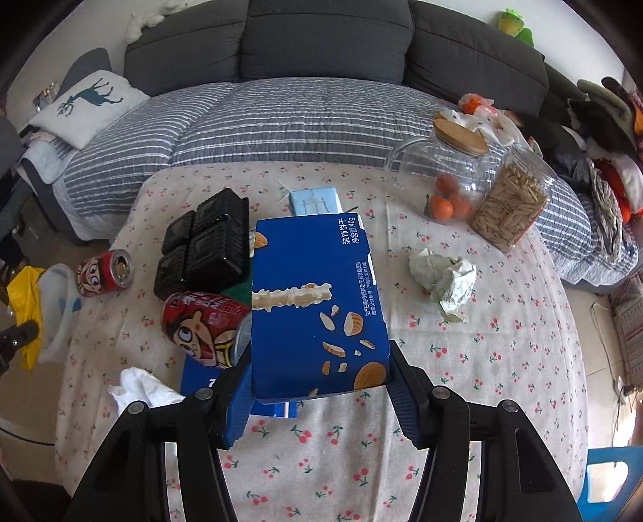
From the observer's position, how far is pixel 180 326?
0.17 m

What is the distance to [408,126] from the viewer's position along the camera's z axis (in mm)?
370

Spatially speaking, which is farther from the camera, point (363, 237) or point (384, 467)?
point (384, 467)

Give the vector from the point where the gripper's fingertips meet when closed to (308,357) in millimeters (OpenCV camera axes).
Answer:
(-7, -6, -31)

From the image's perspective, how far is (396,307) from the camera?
0.812ft

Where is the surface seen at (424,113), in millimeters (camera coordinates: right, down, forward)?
(225, -377, 423)

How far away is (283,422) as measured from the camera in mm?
186

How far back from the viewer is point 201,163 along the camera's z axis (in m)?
0.39

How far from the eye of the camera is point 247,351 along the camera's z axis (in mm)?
101

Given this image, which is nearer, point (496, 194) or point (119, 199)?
point (496, 194)

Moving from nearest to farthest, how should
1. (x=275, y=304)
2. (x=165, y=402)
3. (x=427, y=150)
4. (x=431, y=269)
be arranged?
(x=275, y=304), (x=165, y=402), (x=431, y=269), (x=427, y=150)

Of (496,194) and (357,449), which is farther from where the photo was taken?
(496,194)

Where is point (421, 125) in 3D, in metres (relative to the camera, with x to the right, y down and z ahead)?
(0.187, -0.298, 0.374)

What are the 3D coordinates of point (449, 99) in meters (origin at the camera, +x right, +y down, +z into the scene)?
(0.426, -0.616, 0.581)

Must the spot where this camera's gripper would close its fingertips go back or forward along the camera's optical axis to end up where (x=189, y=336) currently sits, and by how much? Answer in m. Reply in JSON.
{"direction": "forward", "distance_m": 0.040}

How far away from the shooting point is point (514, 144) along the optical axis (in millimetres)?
224

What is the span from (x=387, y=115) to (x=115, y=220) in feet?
2.40

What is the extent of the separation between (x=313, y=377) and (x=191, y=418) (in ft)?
0.17

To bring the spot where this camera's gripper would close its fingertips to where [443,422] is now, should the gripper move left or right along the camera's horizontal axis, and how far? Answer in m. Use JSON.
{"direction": "right", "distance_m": 0.035}

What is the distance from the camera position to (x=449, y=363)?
0.712 feet

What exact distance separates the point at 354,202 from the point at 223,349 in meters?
0.26

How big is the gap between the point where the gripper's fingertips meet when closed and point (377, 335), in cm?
3.8

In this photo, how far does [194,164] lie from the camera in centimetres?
37.8

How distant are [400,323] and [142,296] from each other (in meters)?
0.30

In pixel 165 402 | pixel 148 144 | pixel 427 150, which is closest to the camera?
pixel 165 402

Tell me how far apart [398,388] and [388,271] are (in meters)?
0.20

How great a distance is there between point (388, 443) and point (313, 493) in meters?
0.08
